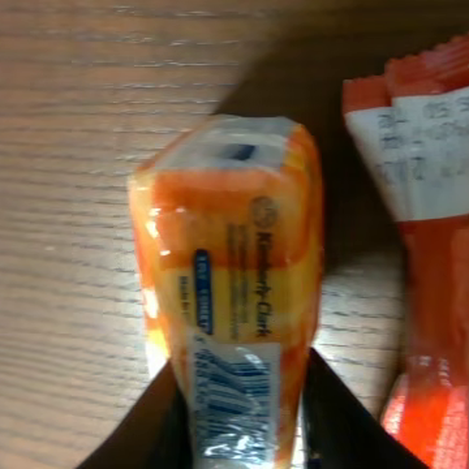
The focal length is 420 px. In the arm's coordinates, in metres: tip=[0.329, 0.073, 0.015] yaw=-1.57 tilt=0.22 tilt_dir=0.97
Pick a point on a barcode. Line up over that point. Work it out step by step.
Barcode: at (233, 369)
Going straight down, the gripper lands at: (233, 387)
Error right in the picture ~ 0.004 m
Error up in the picture ~ 0.019 m
Picture right, in the arm's axes = (cos(yaw), sin(yaw)) = (cos(-1.57), sin(-1.57)) = (0.001, -1.000)
Picture up, in the arm's axes = (-sin(yaw), cos(yaw)) = (1.000, 0.001)
Move = error right * picture right + error up * picture up = 0.004 * (0.001, -1.000) + 0.019 * (1.000, 0.001) = (0.019, -0.004) m
Target = tip + move = (0.329, 0.073) + (0.019, -0.004) = (0.348, 0.069) m
Distance to move = sqrt(0.019**2 + (-0.004)**2) = 0.019 m
Lined up before moving (within 0.02 m)? 0.019 < 0.02, so yes
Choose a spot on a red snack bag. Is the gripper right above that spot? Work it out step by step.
Red snack bag: at (434, 115)
Going straight down, the gripper lands at: (233, 387)
Error right in the picture ~ 0.037 m
Error up in the picture ~ 0.059 m
Picture right, in the arm's axes = (cos(yaw), sin(yaw)) = (cos(-1.57), sin(-1.57)) = (0.001, -1.000)
Picture up, in the arm's axes = (-sin(yaw), cos(yaw)) = (1.000, 0.001)
Move = error right * picture right + error up * picture up = 0.037 * (0.001, -1.000) + 0.059 * (1.000, 0.001) = (0.059, -0.037) m
Target = tip + move = (0.329, 0.073) + (0.059, -0.037) = (0.388, 0.036) m
Distance to move = sqrt(0.059**2 + (-0.037)**2) = 0.070 m
Lined up (within 0.02 m)? 0.070 >= 0.02, so no
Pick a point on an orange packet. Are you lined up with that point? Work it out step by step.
Orange packet: at (226, 194)
Going straight down, the gripper lands at: (233, 387)
Error right in the picture ~ 0.002 m
Error up in the picture ~ 0.048 m
Picture right, in the arm's axes = (cos(yaw), sin(yaw)) = (cos(-1.57), sin(-1.57)) = (0.001, -1.000)
Picture up, in the arm's axes = (-sin(yaw), cos(yaw)) = (1.000, 0.001)
Move = error right * picture right + error up * picture up = 0.002 * (0.001, -1.000) + 0.048 * (1.000, 0.001) = (0.048, -0.002) m
Target = tip + move = (0.329, 0.073) + (0.048, -0.002) = (0.377, 0.071) m
Distance to move = sqrt(0.048**2 + (-0.002)**2) = 0.048 m
Lined up (within 0.02 m)? 0.048 >= 0.02, so no
